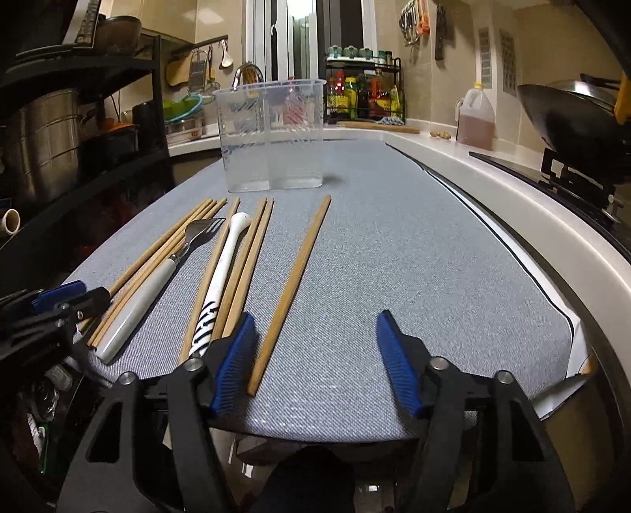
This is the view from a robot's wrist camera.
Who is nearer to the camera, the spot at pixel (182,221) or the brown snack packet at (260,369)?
I can't answer that: there isn't a brown snack packet in the photo.
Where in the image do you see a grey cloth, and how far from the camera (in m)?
(394,244), 0.195 m
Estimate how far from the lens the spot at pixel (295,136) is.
From the look of it, the spot at pixel (295,136) is 0.296 m from the camera.
